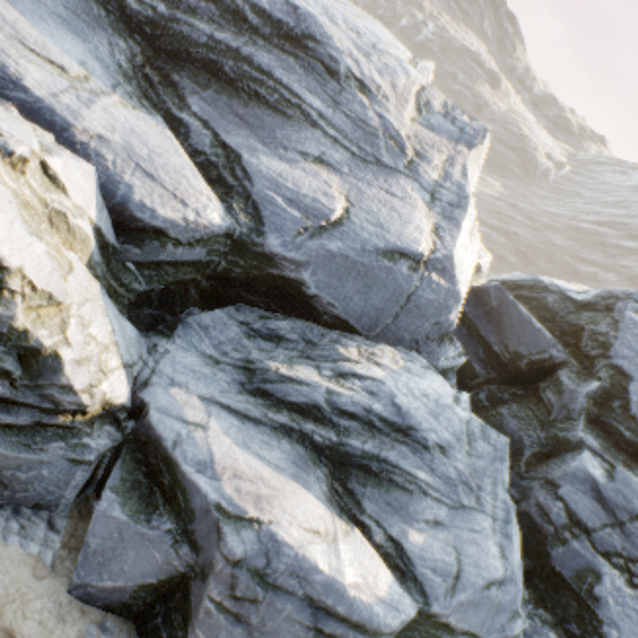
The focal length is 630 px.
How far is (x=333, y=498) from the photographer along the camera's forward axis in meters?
9.29

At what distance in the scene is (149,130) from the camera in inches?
419

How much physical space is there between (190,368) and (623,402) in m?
10.1

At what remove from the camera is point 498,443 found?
11.8 metres

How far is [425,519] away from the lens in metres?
9.67

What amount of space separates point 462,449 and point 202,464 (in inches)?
200

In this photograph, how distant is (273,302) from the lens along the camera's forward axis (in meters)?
11.9

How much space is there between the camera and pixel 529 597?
11.6 meters

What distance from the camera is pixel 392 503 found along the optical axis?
380 inches

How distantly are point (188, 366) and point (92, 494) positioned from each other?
7.48 feet

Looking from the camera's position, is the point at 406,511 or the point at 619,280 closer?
the point at 406,511

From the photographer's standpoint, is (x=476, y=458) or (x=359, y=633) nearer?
(x=359, y=633)

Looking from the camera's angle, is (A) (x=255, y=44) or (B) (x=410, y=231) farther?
(A) (x=255, y=44)

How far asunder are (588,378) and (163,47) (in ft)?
40.6

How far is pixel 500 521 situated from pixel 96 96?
31.8 feet

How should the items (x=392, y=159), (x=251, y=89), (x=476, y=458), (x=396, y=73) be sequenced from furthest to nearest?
(x=396, y=73)
(x=392, y=159)
(x=251, y=89)
(x=476, y=458)

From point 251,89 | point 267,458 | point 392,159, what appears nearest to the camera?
point 267,458

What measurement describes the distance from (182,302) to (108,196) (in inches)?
116

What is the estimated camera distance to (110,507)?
7646 millimetres

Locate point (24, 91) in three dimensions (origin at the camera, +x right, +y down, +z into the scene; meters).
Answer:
(-4.40, -3.41, 8.91)

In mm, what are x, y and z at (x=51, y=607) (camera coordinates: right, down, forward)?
(-3156, 3360, 7391)

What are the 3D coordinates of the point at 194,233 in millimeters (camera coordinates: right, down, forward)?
(-1987, -1372, 9730)

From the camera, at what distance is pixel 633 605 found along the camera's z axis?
11351 millimetres
